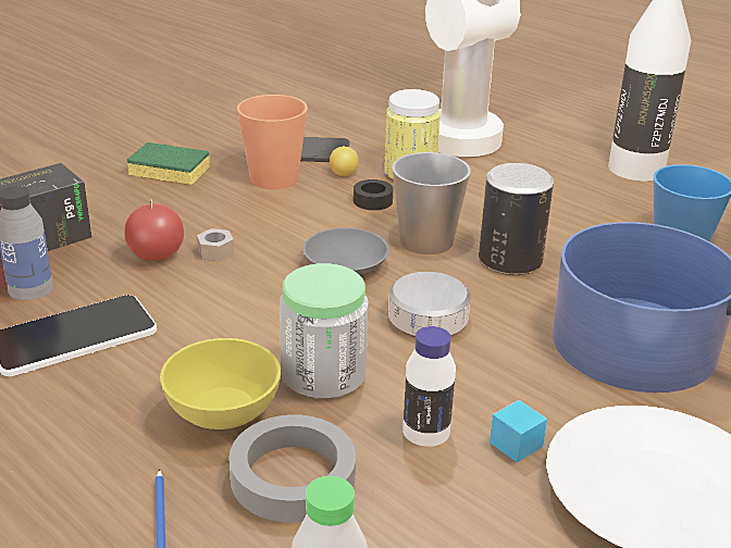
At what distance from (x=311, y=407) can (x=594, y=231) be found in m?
0.354

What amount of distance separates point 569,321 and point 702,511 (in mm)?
229

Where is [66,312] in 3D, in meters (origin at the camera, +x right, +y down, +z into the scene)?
(-0.313, 0.041, 1.032)

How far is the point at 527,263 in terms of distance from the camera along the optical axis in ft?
3.689

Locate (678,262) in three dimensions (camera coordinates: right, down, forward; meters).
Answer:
(0.328, -0.012, 1.050)

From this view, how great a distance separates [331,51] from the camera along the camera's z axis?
1786 millimetres

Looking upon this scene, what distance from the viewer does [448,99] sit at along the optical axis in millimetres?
1394

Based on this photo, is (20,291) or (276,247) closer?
(20,291)

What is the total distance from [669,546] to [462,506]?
0.162m

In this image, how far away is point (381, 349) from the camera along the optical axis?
1005mm

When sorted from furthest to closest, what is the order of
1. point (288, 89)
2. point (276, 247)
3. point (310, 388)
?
1. point (288, 89)
2. point (276, 247)
3. point (310, 388)

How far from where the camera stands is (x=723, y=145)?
1464 millimetres

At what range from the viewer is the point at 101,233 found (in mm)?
1196

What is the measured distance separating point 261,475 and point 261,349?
13.1 centimetres

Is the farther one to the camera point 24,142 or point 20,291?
point 24,142

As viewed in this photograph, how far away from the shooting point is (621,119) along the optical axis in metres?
1.335

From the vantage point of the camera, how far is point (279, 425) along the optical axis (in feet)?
2.829
